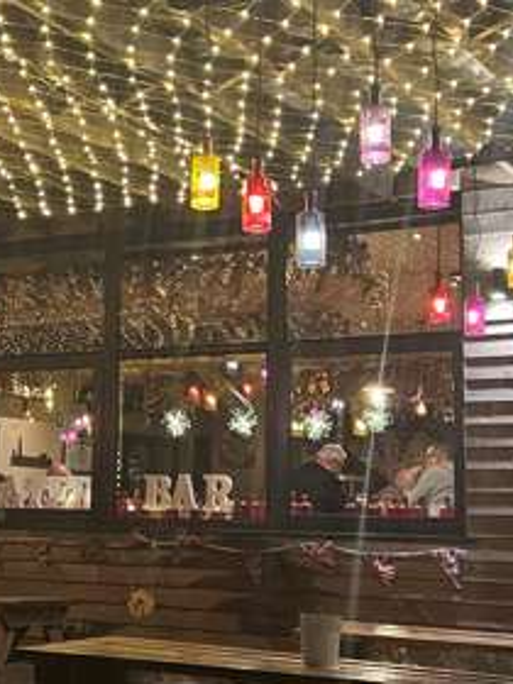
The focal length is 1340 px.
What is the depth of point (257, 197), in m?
6.586
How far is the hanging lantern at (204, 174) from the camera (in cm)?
634.4
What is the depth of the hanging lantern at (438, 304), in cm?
796.5
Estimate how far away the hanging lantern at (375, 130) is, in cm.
566.0
